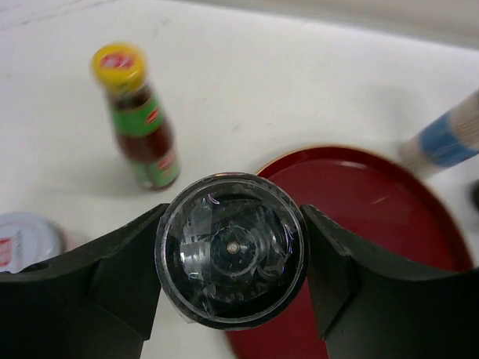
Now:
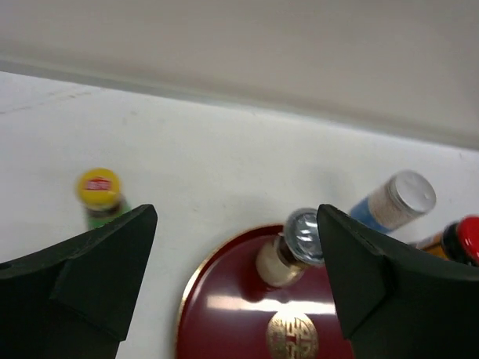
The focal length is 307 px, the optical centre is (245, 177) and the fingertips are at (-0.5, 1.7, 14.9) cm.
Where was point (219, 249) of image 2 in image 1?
[258, 174]
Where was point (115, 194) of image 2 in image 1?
[139, 74]
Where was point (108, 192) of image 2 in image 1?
[130, 70]
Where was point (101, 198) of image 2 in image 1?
[122, 78]
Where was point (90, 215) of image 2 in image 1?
[114, 108]
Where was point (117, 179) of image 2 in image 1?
[141, 59]
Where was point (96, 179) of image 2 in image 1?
[114, 56]
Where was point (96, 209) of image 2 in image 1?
[118, 96]
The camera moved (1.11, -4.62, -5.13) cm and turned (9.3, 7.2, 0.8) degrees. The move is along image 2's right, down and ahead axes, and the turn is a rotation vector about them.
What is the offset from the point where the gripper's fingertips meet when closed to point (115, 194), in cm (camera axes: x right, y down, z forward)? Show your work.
In image 1: (139, 74)
Lens distortion: small
Corrected for the turn = (139, 74) rotated by (-9.3, -7.2, -0.8) degrees = (98, 125)
Shift in y = 125 - 194 = -69 px
Pixels from centre = 125 - 177 = -52 px
Depth = (focal length * move down - pixels from centre * move ahead) / shift = (307 * (-4.62) - (-52) * (-5.13)) / (-69) = (-1418.34 - 266.76) / (-69) = -1685.1 / (-69) = 24.4 cm
Right of the camera = (x - centre x) * depth / focal length = (115 - 245) * 24.4 / 307 = -10.3 cm
Down from the camera = (y - centre y) * depth / focal length = (194 - 177) * 24.4 / 307 = 1.4 cm
Offset = (right, down, depth) - fingertips = (-10.3, 1.4, 24.4) - (-0.5, 1.7, 14.9) = (-9.8, -0.3, 9.5) cm
If I closed now, would that point be between the fingertips? no
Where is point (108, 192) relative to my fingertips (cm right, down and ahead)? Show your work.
In image 1: (130, 70)
Lens distortion: small
Corrected for the turn = (130, 70) rotated by (-9.3, -7.2, -0.8) degrees = (88, 121)
Shift in y = 121 - 192 = -71 px
Pixels from centre = 121 - 177 = -56 px
Depth = (focal length * move down - pixels from centre * move ahead) / shift = (307 * (-4.62) - (-56) * (-5.13)) / (-71) = (-1418.34 - 287.28) / (-71) = -1705.62 / (-71) = 24.0 cm
Right of the camera = (x - centre x) * depth / focal length = (108 - 245) * 24.0 / 307 = -10.7 cm
Down from the camera = (y - centre y) * depth / focal length = (192 - 177) * 24.0 / 307 = 1.2 cm
Offset = (right, down, depth) - fingertips = (-10.7, 1.2, 24.0) - (-0.5, 1.7, 14.9) = (-10.2, -0.5, 9.1) cm
If I closed now, would that point be between the fingertips? no
